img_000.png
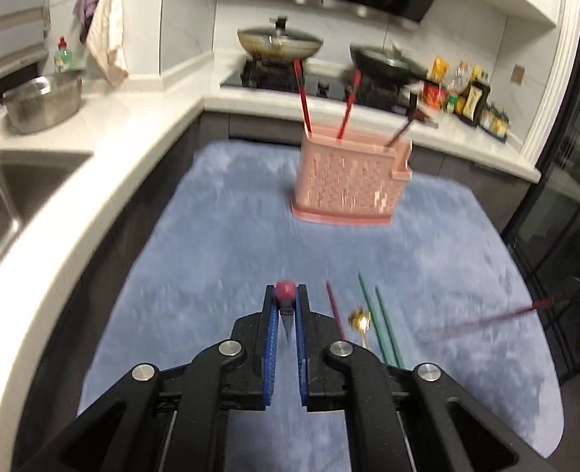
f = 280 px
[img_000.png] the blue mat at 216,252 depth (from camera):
396 millimeters
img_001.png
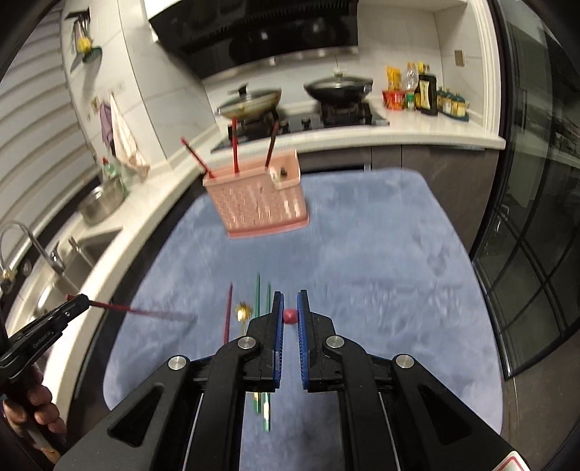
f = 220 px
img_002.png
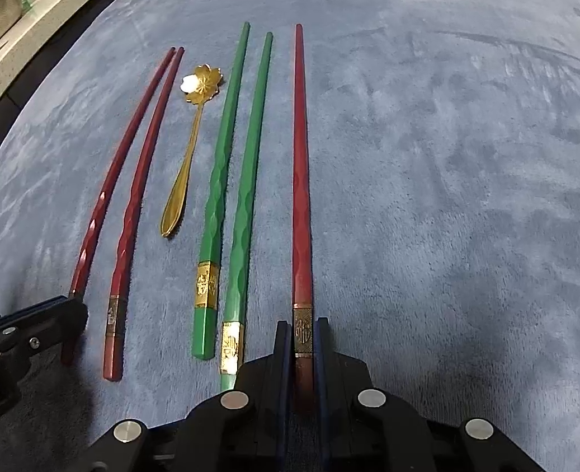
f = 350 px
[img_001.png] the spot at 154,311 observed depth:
386 millimeters
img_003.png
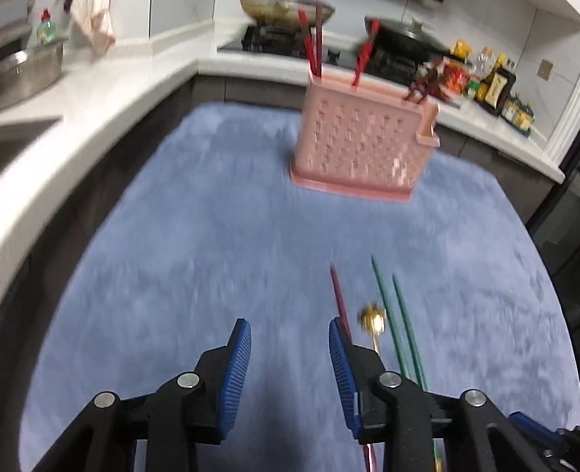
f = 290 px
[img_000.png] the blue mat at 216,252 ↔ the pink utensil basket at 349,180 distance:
226 millimeters
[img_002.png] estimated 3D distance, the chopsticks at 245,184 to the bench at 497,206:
114 millimeters
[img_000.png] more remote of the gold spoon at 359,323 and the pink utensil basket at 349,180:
the pink utensil basket
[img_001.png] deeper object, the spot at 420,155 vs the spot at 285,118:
the spot at 285,118
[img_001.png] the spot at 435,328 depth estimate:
254 millimeters
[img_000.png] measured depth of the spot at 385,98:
948 millimeters
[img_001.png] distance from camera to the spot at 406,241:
380 millimeters
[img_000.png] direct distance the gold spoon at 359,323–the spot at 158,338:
243 millimeters
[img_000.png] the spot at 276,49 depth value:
778 millimeters
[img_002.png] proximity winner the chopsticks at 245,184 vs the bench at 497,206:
the bench
